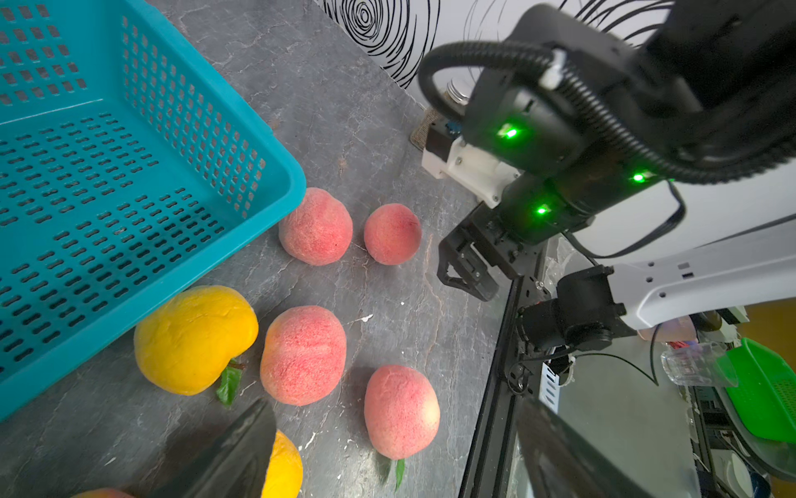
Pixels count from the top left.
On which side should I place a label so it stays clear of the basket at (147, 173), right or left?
Right

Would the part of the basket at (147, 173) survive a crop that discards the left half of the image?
No

